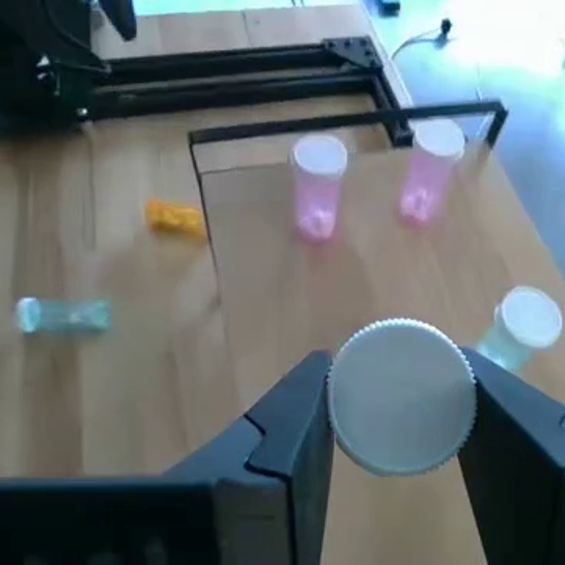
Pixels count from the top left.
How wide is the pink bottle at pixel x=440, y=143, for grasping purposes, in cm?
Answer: roughly 2.3 cm
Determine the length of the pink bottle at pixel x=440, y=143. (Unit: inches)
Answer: roughly 2.5 in
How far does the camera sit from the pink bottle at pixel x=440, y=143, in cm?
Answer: roughly 26.3 cm
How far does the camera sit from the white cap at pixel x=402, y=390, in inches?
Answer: roughly 3.5 in
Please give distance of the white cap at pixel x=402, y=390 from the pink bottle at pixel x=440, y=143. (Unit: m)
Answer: roughly 0.200 m
